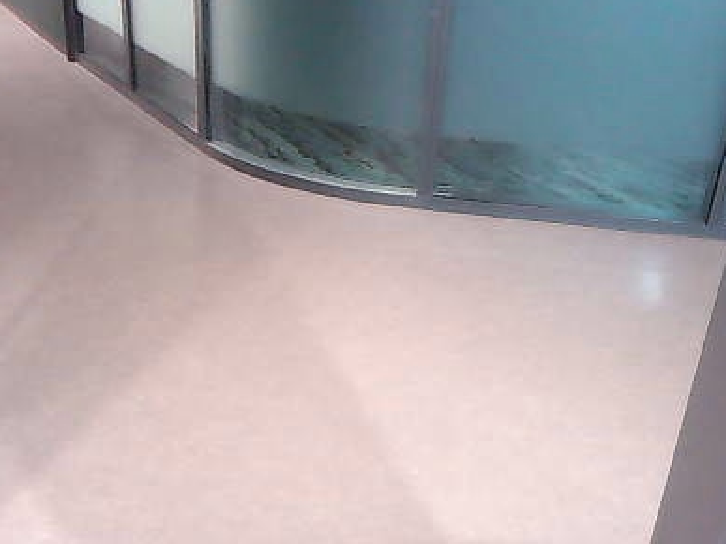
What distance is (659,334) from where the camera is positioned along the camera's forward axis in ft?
6.848

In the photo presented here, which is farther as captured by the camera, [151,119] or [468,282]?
[151,119]

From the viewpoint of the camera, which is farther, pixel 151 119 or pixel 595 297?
pixel 151 119

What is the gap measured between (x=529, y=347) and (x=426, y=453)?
0.497 metres

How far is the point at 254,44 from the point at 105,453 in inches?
65.67

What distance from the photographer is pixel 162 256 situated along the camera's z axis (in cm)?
231.2

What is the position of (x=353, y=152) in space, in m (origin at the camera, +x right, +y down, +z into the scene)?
(-0.030, -0.397, 2.840)

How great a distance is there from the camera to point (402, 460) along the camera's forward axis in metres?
1.583

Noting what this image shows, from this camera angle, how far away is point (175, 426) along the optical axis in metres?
1.639

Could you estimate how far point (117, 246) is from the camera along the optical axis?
7.692 feet

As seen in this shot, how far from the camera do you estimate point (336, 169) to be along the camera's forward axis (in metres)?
2.884

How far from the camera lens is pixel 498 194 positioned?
2.783 m

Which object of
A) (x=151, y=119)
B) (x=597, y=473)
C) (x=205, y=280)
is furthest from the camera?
(x=151, y=119)

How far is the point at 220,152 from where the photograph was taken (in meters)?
3.017

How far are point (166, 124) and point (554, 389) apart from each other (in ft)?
6.838

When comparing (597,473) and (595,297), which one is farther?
(595,297)

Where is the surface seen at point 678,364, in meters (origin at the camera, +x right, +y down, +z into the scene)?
(0.740, 0.218, 1.959)

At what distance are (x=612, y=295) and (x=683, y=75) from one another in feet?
2.454

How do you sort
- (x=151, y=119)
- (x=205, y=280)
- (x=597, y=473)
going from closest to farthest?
(x=597, y=473), (x=205, y=280), (x=151, y=119)

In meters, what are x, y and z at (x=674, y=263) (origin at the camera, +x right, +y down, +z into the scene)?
(0.926, -0.025, 2.481)

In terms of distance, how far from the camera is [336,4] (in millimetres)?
2646

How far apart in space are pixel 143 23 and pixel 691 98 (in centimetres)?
206.8

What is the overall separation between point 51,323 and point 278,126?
119.6cm
